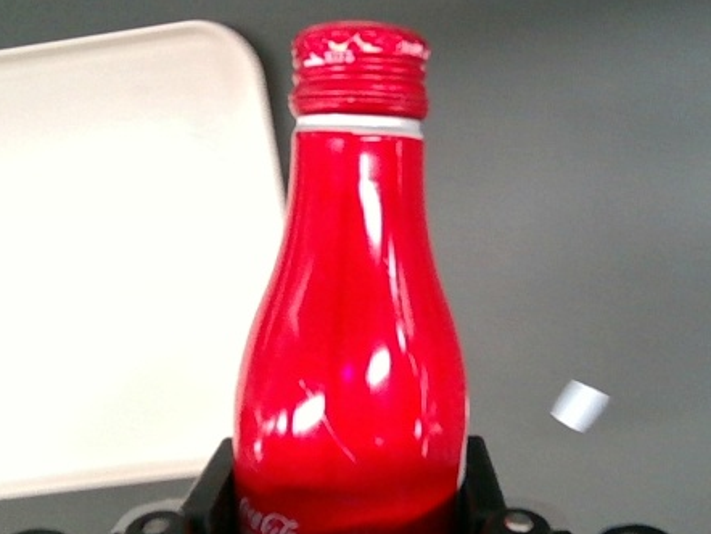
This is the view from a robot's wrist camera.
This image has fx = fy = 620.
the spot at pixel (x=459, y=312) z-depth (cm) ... 37
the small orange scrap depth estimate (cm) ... Not visible
